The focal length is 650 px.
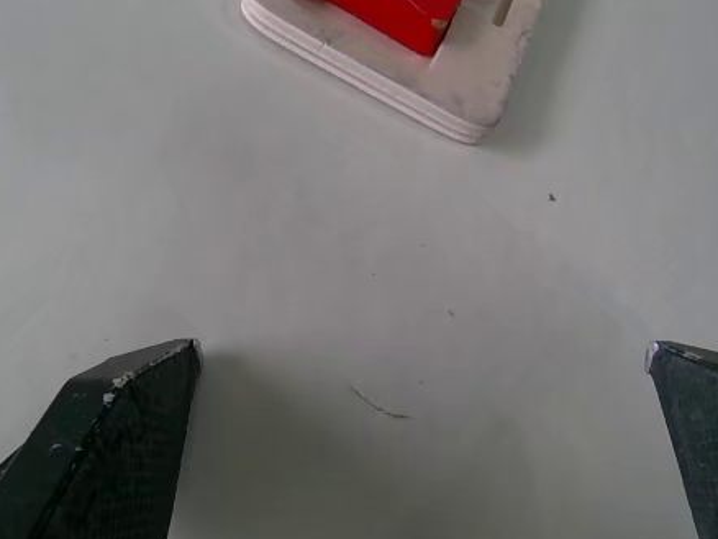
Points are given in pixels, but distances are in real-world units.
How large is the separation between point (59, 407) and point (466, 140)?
0.300ft

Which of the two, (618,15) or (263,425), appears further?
(618,15)

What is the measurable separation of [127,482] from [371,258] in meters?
0.060

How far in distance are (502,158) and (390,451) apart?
65 millimetres

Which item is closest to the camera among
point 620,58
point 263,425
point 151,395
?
point 151,395

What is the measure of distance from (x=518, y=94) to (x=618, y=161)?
1.05 inches

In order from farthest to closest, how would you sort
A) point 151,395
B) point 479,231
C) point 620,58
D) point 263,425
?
1. point 620,58
2. point 479,231
3. point 263,425
4. point 151,395

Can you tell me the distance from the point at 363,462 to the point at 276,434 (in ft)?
0.048

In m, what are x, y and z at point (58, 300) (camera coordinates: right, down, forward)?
(-0.046, 0.005, 0.099)

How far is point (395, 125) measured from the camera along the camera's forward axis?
130 millimetres

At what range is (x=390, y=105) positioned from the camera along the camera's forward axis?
0.425 feet

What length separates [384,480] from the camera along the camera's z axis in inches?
4.00

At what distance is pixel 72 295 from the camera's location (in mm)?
100

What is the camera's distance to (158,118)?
115 mm

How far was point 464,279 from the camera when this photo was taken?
12.1 cm

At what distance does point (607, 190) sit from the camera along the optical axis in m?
0.139

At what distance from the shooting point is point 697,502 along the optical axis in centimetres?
8.7

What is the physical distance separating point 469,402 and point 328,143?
2.14 inches

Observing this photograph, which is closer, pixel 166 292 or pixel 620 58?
pixel 166 292

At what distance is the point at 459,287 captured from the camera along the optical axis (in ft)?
0.393

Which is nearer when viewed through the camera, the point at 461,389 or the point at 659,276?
the point at 461,389

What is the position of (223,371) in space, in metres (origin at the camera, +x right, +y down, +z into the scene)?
(-0.021, 0.016, 0.102)

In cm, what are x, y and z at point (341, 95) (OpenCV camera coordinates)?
(-0.3, -3.4, 12.9)
